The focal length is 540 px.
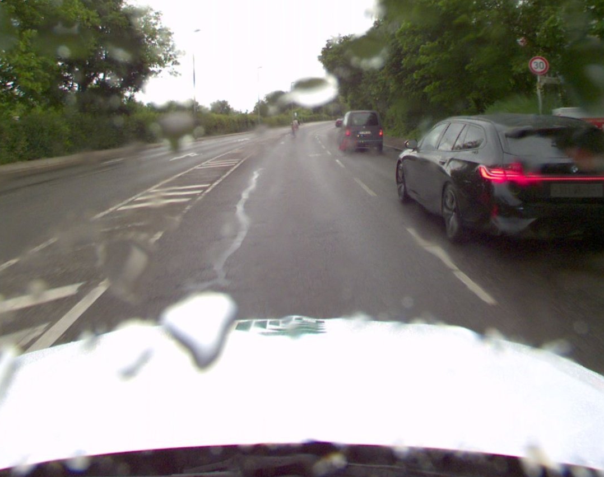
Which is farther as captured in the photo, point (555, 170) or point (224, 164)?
point (224, 164)

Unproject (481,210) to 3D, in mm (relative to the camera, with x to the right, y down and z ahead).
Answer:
(1734, -287, 5487)

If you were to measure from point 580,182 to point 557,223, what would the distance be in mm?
444

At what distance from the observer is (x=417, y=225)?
723 centimetres

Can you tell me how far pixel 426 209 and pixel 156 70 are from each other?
3285cm

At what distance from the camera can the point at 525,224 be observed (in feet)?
17.5

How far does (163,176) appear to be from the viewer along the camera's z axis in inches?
503

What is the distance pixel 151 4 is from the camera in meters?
35.4

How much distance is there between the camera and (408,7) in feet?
67.7

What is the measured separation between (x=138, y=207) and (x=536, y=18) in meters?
17.3

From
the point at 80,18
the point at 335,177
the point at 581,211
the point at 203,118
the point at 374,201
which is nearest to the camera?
the point at 581,211

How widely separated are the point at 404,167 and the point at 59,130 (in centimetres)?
2168

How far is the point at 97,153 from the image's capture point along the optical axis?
84.6 ft

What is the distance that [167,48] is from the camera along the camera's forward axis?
35.4 meters

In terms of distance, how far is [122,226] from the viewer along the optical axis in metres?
7.13

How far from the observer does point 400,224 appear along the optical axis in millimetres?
7268

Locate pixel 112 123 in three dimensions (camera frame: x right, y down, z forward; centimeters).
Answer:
(-1181, -694, 3260)

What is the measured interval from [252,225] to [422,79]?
19506 mm

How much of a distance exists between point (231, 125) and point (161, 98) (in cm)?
1235

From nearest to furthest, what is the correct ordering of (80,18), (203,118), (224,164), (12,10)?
1. (224,164)
2. (12,10)
3. (80,18)
4. (203,118)

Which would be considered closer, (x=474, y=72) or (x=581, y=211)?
(x=581, y=211)

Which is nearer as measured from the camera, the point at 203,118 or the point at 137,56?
the point at 137,56

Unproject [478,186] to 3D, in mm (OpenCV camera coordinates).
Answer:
(1663, -499, 5290)
